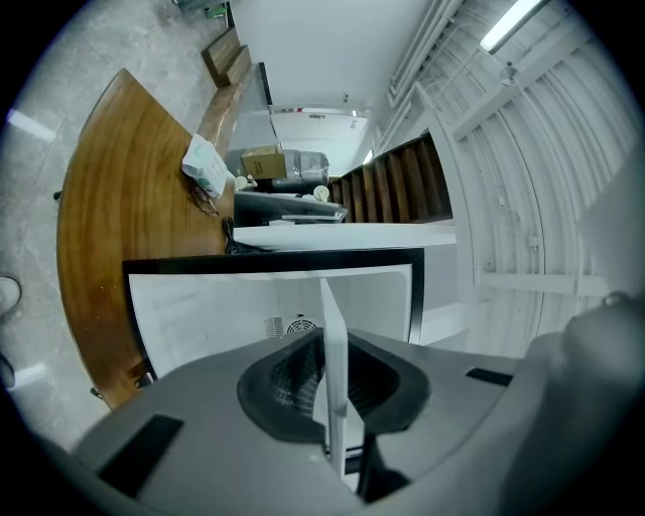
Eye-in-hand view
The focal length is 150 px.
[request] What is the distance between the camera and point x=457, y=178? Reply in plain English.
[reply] Measured from the camera, point x=457, y=178 is 1.29 m away.
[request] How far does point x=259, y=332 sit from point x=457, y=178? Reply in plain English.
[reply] Point x=457, y=178 and point x=259, y=332 sit about 2.18 m from each other.
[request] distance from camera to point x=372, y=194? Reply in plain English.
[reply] Seen from the camera, point x=372, y=194 lies at a depth of 2.57 m.
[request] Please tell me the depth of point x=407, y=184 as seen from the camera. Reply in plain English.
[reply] The estimated depth of point x=407, y=184 from the camera is 2.08 m.
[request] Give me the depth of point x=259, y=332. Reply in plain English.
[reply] Seen from the camera, point x=259, y=332 lies at a depth of 0.37 m.
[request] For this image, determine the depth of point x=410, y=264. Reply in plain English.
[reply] In this image, the depth of point x=410, y=264 is roughly 0.18 m.
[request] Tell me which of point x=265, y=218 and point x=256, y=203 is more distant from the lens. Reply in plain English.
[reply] Of point x=265, y=218 and point x=256, y=203, the one sitting further away is point x=265, y=218.
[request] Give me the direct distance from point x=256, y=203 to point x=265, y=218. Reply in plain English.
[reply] The segment joining point x=256, y=203 and point x=265, y=218 has a length of 0.47 m.
